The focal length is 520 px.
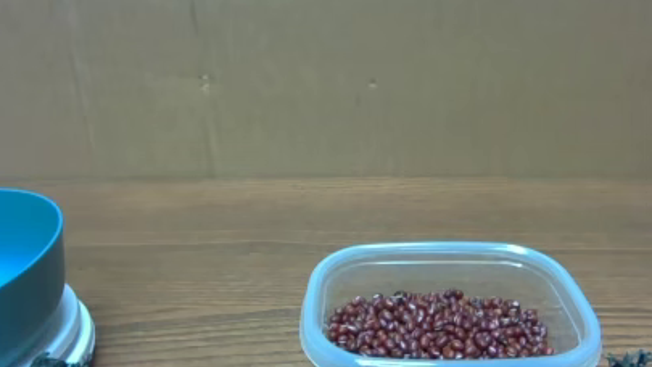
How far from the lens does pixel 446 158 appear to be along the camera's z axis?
62.0 cm

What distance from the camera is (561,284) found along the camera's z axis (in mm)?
302

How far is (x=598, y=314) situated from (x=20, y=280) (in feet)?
1.253

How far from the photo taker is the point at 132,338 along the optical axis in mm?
383

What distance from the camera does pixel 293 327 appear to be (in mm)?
386

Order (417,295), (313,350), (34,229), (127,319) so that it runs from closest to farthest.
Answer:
1. (313,350)
2. (417,295)
3. (34,229)
4. (127,319)

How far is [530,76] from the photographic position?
576 millimetres

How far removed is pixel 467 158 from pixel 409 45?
0.151 meters

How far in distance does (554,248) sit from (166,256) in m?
0.356

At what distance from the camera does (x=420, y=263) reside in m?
0.345

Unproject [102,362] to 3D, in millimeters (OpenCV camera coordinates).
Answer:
(-154, 124, 362)

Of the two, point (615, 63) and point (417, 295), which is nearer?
point (417, 295)

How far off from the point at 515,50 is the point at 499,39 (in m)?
0.022

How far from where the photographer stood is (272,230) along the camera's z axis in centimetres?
51.9

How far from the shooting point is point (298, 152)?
24.80 inches

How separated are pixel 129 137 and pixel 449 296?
0.454 metres

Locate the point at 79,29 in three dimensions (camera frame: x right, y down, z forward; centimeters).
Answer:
(-27.0, -16.9, 58.9)

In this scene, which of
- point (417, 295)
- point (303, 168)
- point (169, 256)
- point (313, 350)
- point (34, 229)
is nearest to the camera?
point (313, 350)

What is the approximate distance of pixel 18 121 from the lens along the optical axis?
25.06 inches

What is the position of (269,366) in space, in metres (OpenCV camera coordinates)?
(-0.038, 0.123, 0.351)

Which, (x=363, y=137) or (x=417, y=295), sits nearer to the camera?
(x=417, y=295)

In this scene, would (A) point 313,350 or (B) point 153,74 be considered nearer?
(A) point 313,350

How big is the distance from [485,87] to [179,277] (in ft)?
1.255
